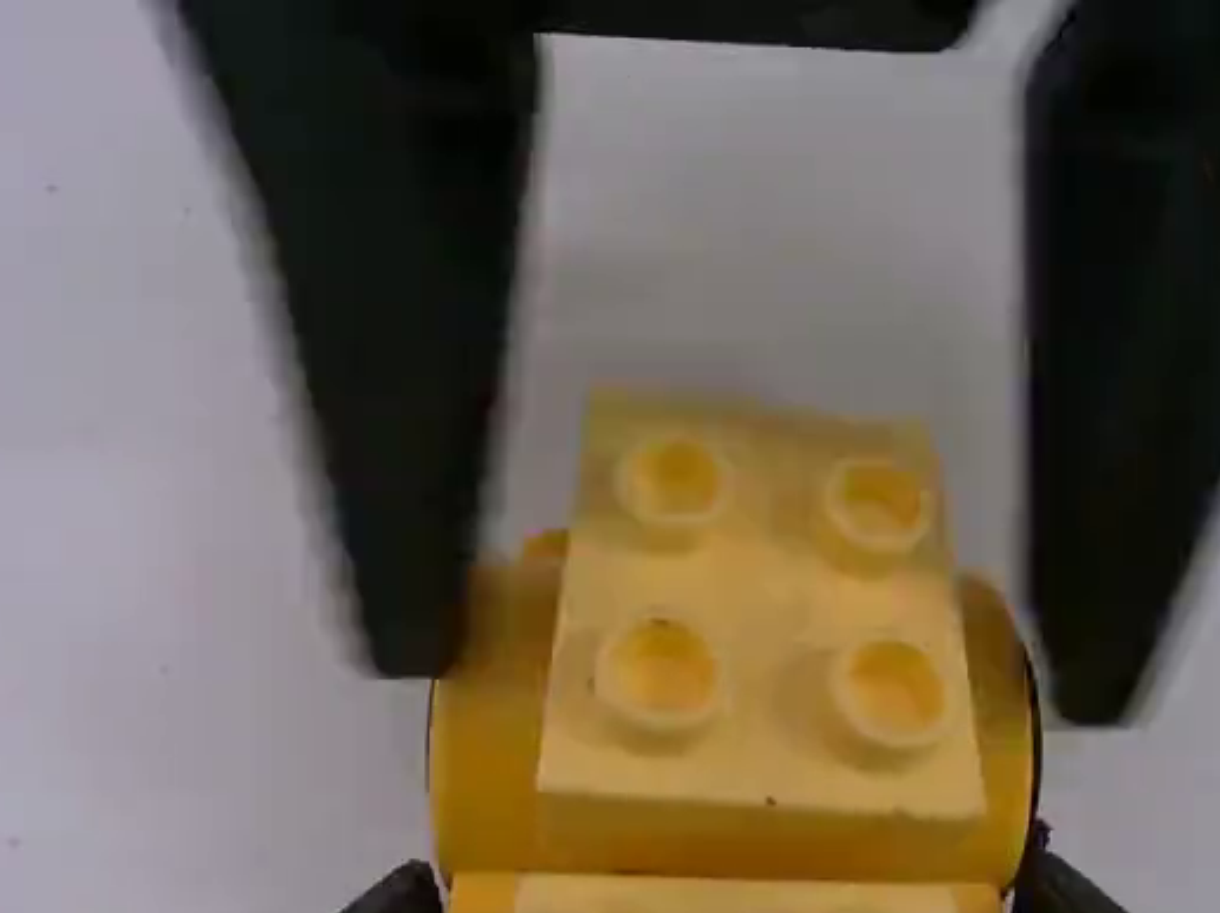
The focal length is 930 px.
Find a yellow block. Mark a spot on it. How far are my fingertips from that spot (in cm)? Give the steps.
Where the fingertips would meet: pixel (728, 909), depth: about 9.5 cm
Yellow block: pixel (758, 661), depth: about 6.9 cm
Forward = object depth - fingertip depth = 6.9 - 9.5 = -2.6 cm
Right of the fingertips: about 0.2 cm
Down from the fingertips: about -2.8 cm
Distance = sqrt(forward^2 + right^2 + down^2) = sqrt((-2.6)^2 + 0.2^2 + (-2.8)^2) = 3.8 cm
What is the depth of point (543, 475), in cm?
14.0
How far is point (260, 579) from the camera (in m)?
0.127
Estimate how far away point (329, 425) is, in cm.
6.5
